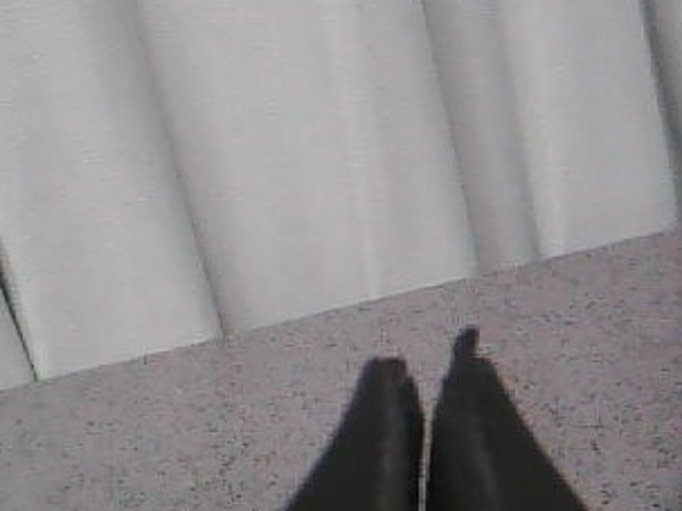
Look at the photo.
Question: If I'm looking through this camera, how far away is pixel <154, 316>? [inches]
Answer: 26.0 inches

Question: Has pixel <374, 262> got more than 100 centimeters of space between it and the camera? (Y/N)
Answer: N

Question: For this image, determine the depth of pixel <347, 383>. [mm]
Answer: 600 millimeters

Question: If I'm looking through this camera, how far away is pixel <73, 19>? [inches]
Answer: 22.7 inches

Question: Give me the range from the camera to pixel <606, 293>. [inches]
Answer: 25.0 inches

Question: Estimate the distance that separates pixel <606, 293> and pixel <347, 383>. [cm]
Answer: 15.9 centimeters

